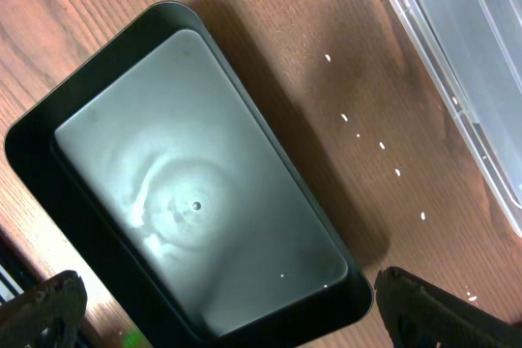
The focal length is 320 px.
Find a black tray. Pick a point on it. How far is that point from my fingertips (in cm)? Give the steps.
Where the fingertips would meet: at (224, 285), depth ≈ 9.5 cm
Black tray: at (221, 262), depth ≈ 28.6 cm
Ahead = object depth - fingertip depth = 28.6 - 9.5 = 19.1 cm
Right of the fingertips ≈ -0.4 cm
Down from the fingertips ≈ 4.6 cm
Straight-line distance = √(ahead² + right² + down²) = √(19.1² + (-0.4)² + 4.6²) = 19.7 cm
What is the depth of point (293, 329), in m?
0.271
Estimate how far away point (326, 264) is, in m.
0.272
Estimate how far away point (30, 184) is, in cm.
25.0
